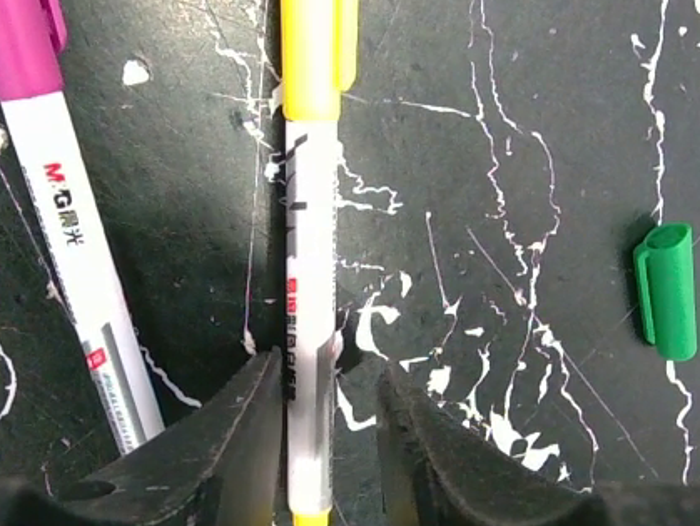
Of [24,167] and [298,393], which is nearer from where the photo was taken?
[24,167]

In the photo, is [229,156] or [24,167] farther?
[229,156]

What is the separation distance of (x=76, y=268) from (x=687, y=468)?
0.699ft

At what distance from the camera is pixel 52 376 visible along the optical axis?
0.427ft

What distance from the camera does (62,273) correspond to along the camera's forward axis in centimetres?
11.6

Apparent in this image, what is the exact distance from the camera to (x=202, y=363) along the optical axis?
0.143 m

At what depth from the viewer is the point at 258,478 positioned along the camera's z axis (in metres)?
0.106

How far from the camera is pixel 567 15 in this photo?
5.95 inches

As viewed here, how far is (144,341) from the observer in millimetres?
135

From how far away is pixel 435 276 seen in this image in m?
0.159

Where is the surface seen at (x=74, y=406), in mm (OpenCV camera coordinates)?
(-58, 30, 134)

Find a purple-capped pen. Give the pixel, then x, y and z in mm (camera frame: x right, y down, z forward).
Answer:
[62, 199], at (-49, -11, 111)

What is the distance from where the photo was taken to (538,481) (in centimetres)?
7.7

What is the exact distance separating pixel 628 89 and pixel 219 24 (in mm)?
103

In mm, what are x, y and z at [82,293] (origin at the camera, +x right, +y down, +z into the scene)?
(-49, 6, 118)

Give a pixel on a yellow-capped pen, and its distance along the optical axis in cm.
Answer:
(308, 247), 13.3 cm

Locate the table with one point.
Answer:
(532, 47)

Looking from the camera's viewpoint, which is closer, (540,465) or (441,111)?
(441,111)

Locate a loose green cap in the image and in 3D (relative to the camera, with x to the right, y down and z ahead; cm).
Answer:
(665, 289), at (8.6, 0.7, 18.0)

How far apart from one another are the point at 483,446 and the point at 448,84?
8.4cm
